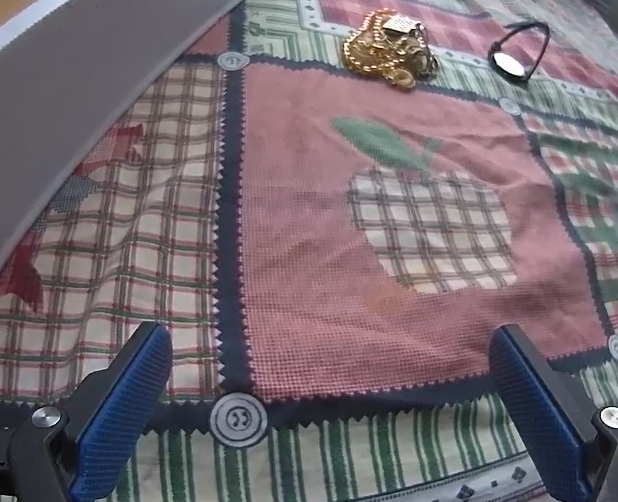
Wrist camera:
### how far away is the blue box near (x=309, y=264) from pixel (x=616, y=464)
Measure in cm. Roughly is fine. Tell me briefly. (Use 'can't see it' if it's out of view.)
can't see it

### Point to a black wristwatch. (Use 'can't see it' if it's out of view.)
(x=516, y=54)

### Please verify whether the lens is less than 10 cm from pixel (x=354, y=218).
No.

